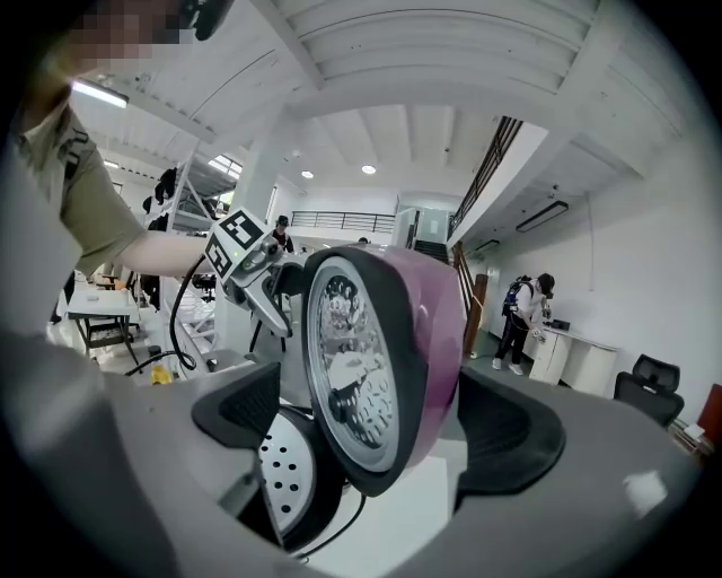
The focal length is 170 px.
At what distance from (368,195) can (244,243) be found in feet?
23.582

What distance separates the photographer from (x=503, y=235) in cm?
307.6

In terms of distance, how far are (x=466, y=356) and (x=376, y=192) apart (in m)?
6.390

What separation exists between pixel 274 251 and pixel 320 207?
25.577 ft

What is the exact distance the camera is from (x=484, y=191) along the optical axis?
2295 millimetres

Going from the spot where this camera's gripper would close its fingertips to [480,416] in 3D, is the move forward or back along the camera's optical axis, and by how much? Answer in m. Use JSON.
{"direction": "back", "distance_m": 0.050}

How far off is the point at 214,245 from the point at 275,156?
5.189 ft

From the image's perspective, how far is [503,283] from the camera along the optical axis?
10.816ft

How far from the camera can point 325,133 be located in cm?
432.5

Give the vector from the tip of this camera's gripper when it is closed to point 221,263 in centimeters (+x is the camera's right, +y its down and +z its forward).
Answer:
(-18.5, -8.1, 7.7)

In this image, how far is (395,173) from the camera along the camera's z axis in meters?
5.647

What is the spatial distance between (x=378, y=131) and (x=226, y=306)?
5.876 meters

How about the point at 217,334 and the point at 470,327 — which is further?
the point at 470,327

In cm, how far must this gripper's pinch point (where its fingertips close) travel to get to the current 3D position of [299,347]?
196.3

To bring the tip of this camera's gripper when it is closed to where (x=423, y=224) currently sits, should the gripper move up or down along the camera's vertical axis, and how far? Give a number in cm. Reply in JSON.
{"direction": "up", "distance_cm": 231.0}

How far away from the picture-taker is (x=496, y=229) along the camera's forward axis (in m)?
2.906

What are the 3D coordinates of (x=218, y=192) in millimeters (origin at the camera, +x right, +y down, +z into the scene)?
(-1665, -1038, 1400)

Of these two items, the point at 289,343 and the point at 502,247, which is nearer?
the point at 289,343

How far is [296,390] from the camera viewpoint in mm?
1119

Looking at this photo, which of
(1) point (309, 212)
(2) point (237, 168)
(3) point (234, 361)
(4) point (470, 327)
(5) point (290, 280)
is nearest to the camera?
(5) point (290, 280)

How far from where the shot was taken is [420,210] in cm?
589.0

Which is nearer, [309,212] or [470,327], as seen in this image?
[470,327]

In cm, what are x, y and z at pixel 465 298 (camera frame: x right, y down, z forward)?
(192.4, 26.8, 302.8)

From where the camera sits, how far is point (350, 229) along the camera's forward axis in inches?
266.22

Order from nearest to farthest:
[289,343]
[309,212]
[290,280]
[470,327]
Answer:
[290,280]
[289,343]
[470,327]
[309,212]

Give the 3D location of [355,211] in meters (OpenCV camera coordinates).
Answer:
(-0.436, -3.010, 6.633)

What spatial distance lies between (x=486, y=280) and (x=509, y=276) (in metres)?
1.537
